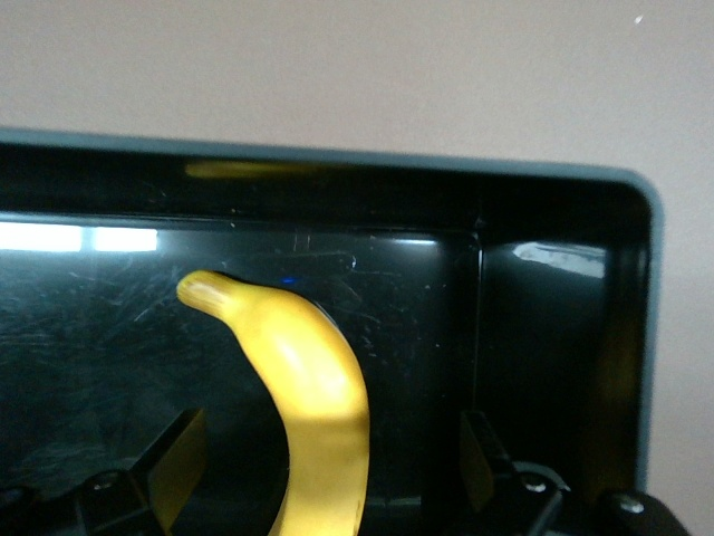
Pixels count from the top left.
* **nearer the camera, the banana @ (307, 391) or the box floor @ (423, 324):** The banana
* **pixel (334, 475) depth:** 17cm
* **deeper object, pixel (586, 398) vs pixel (206, 69):** Pixel (206, 69)
* **distance from camera to pixel (509, 359):** 19cm
* **camera range to pixel (450, 520):** 21cm
